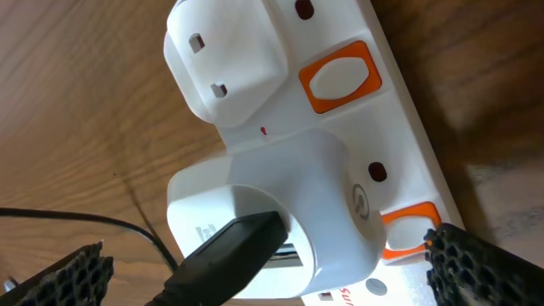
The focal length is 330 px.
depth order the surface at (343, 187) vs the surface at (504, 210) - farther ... surface at (504, 210)
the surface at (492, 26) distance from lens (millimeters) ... 97
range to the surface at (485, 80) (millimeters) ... 103
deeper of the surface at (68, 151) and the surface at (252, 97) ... surface at (68, 151)
